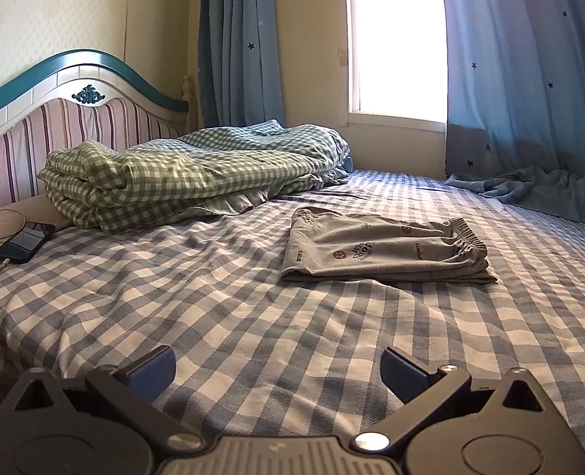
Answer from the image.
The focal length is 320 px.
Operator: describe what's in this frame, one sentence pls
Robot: A gripper faces a bed with a checked sheet, a folded grey garment in the middle, a bunched-up green checked blanket on the left, and blue curtains by a bright window.
Operator: depth from camera for the bed at [188, 300]
A rough figure will do.
Robot: 11 in
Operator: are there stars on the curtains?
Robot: Yes, small dark stars.
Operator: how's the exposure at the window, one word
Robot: Overexposed
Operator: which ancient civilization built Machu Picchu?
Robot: Machu Picchu was built by the Inca.
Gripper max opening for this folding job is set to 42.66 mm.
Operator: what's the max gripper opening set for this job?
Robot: The max gripper opening is set to 42.66 mm.
